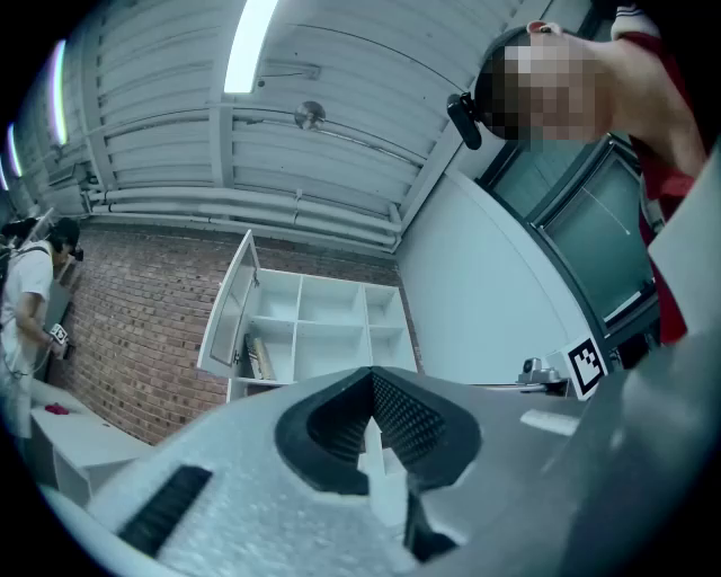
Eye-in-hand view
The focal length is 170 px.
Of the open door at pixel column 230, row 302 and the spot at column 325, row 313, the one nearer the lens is the open door at pixel column 230, row 302.
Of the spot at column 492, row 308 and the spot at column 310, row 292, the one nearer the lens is the spot at column 492, row 308.
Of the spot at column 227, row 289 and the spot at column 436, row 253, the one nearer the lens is the spot at column 227, row 289.
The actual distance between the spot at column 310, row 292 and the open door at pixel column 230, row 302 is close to 605 millimetres.
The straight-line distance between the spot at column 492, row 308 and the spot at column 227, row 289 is 1335 millimetres.
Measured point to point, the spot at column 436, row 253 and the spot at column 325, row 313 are 1033 millimetres apart.
